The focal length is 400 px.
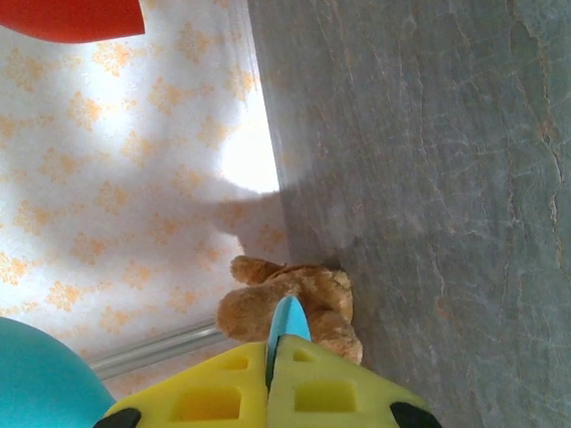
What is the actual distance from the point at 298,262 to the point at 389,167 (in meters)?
0.41

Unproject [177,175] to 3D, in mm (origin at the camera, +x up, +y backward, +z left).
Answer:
(66, -663, 183)

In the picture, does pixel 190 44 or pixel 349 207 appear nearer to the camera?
pixel 349 207

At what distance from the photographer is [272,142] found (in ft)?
2.23

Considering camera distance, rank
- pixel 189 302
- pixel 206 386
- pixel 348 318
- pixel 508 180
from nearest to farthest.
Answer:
pixel 206 386, pixel 508 180, pixel 348 318, pixel 189 302

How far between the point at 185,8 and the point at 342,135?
0.36 m

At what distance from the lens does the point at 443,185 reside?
0.29m

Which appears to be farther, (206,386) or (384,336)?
(384,336)

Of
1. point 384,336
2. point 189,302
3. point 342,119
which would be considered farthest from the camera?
point 189,302

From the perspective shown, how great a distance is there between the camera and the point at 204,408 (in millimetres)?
71

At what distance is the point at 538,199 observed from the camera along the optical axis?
0.722 feet

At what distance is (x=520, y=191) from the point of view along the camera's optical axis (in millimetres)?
229

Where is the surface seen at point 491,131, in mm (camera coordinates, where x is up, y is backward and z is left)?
(49, -238, -122)

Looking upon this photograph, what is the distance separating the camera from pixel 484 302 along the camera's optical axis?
28.4cm

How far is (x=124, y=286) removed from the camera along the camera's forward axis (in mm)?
687

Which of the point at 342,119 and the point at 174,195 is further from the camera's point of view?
the point at 174,195

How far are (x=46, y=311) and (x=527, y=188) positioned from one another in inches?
28.17

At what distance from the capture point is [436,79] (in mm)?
268

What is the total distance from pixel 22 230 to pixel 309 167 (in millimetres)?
462

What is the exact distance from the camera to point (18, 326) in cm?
12.8

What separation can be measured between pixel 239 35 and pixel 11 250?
0.50 m

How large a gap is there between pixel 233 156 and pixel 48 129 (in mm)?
289

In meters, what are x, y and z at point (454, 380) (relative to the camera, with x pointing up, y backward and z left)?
(-0.143, -0.344, -0.145)
